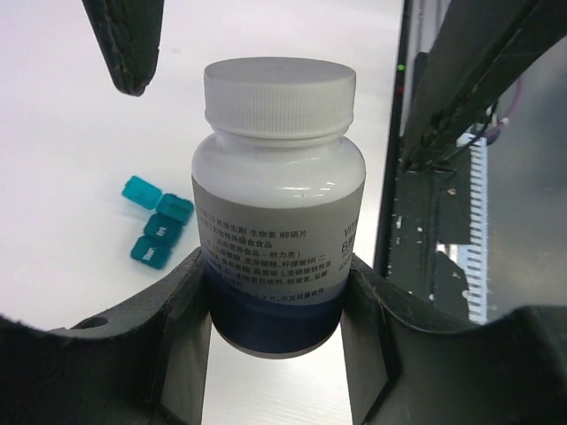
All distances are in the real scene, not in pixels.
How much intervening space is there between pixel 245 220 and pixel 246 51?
1.636 ft

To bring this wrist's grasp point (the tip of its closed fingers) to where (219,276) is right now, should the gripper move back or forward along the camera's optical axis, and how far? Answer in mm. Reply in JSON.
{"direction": "back", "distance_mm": 45}

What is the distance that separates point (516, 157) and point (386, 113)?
199 mm

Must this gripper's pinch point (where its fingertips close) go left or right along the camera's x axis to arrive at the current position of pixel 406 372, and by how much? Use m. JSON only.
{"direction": "right", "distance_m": 0.026}

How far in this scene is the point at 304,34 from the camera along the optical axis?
21.29 inches

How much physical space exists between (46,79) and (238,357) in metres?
0.450

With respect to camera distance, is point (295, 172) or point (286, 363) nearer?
point (295, 172)

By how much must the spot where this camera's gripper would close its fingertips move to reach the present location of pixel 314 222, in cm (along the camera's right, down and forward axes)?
(1.1, -1.6, -6.0)

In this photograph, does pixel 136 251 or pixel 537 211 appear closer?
pixel 136 251

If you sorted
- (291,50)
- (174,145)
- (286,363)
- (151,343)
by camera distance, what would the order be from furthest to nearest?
(291,50) > (174,145) > (286,363) > (151,343)

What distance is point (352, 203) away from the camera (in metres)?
0.097

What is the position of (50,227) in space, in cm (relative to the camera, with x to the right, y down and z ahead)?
(-27.6, 1.5, 40.7)

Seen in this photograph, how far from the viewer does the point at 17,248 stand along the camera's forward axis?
15.57 inches

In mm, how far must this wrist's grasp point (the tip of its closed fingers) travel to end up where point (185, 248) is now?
288

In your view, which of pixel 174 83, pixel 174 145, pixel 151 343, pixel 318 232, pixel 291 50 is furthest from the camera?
pixel 291 50

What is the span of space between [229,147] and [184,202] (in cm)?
33.8

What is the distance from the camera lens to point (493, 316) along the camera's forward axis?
0.419 meters

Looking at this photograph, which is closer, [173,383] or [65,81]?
[173,383]

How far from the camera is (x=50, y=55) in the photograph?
0.486m

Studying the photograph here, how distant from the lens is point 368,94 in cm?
51.5

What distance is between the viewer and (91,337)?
4.9 cm

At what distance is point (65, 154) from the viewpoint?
0.438m

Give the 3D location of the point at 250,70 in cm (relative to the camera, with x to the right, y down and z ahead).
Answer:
(-0.8, -3.6, 8.6)

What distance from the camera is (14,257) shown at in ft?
1.286

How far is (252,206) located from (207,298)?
52 millimetres

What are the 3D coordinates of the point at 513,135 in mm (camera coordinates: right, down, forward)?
(341, -118, 513)

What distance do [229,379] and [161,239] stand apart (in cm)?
17.0
